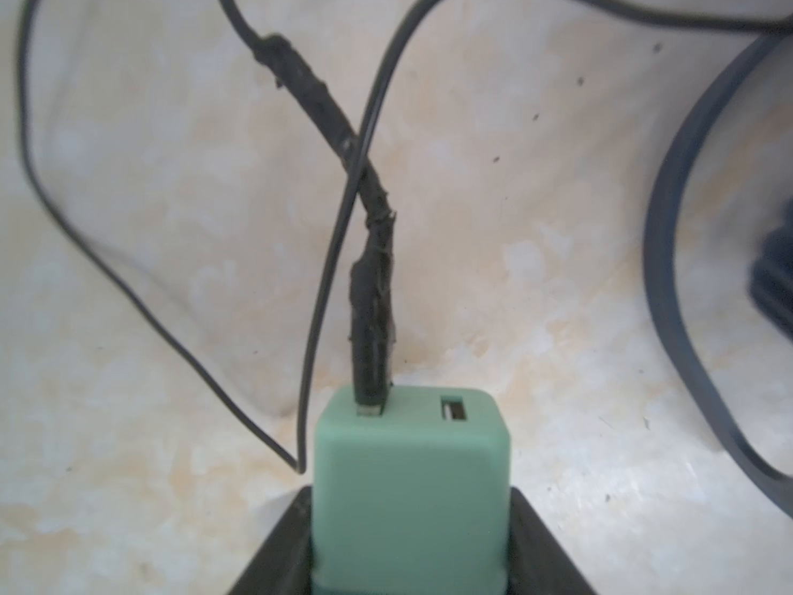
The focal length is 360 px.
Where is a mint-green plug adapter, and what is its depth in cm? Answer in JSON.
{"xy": [412, 470], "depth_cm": 7.0}
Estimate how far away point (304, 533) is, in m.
0.07
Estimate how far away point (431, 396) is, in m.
0.09
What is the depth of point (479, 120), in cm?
11.5
